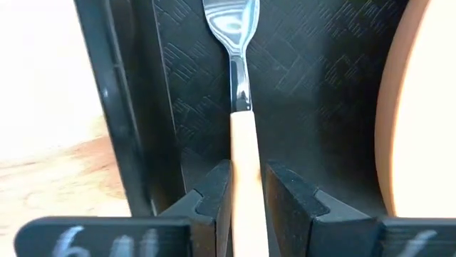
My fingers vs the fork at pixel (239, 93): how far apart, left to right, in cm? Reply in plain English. To be in line with the fork at pixel (239, 93), the fingertips should slide 0.6 centimeters to the left.
